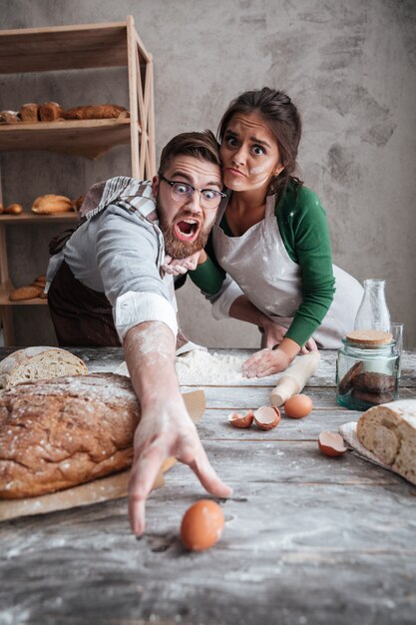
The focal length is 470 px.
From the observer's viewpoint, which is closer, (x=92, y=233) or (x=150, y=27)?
(x=92, y=233)

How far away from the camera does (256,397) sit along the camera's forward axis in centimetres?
117

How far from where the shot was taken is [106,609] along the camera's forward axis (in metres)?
0.52

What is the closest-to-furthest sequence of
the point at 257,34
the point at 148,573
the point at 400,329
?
1. the point at 148,573
2. the point at 400,329
3. the point at 257,34

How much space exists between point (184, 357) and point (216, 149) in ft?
2.28

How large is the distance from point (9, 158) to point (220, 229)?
2.01m

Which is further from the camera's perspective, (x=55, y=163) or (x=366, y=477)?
(x=55, y=163)

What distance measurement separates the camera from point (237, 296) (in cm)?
206

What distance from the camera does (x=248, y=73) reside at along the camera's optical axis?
298 centimetres

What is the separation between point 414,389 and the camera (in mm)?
1220

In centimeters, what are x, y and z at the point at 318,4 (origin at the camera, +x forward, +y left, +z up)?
(288, -68, 190)

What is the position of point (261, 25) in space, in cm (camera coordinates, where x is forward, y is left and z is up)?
(293, -34, 180)

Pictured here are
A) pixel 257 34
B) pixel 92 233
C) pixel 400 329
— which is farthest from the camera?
pixel 257 34

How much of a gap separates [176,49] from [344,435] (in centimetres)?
285

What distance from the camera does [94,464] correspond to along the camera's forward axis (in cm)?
76

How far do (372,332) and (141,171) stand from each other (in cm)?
198

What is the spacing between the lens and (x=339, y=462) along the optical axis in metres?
0.84

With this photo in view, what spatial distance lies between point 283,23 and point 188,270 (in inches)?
80.9

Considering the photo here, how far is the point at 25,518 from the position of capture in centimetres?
68

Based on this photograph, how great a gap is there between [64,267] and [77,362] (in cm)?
69

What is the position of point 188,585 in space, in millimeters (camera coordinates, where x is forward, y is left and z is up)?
(550, 23, -321)

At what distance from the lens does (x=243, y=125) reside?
154 centimetres
